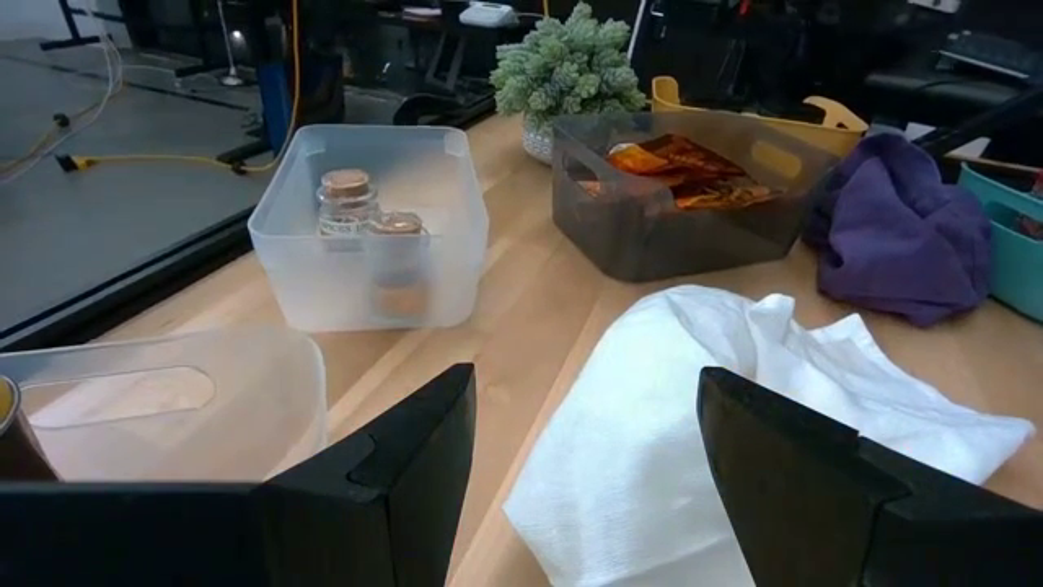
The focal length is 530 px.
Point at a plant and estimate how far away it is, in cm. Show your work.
Position in the image: (563, 74)
Edges: (493, 82), (623, 53)
Apparent span = sqrt((623 - 493)^2 + (82 - 53)^2) = 133 px
Physical span: about 12.6 cm
Distance = focal length * physical span / apparent span = 530 * 12.6 / 133 = 50.2 cm
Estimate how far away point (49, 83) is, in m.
3.575
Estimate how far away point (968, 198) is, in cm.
40.7
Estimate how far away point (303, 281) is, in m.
0.288
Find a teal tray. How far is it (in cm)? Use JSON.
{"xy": [1007, 203], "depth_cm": 38.7}
